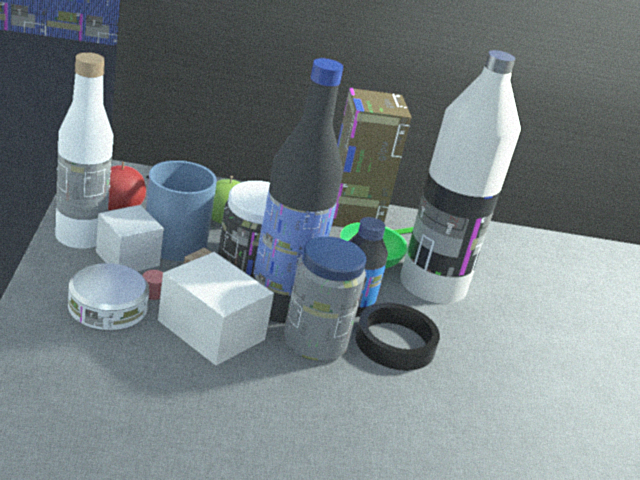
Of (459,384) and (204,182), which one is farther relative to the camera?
(204,182)

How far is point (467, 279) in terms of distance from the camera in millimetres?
1125

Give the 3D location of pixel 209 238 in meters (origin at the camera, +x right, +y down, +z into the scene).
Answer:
(-0.142, -0.002, 1.157)

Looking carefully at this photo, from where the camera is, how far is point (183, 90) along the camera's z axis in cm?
159.4

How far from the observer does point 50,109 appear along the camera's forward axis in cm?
283.1

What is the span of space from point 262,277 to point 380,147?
0.273 m

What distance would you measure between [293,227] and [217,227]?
24.1cm

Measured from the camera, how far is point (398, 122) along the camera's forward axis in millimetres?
1164

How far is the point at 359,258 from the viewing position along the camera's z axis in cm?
94.8

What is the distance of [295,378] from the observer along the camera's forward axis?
0.956 meters

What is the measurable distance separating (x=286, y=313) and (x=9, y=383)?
30.9cm

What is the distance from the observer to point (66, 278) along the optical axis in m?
1.031

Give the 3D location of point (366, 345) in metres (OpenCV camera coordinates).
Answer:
(0.052, 0.117, 1.005)

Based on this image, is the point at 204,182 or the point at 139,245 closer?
the point at 139,245

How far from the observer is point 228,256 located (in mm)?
1080

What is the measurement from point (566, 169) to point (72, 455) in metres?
1.146

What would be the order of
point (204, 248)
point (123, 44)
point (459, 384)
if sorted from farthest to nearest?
point (123, 44) → point (204, 248) → point (459, 384)
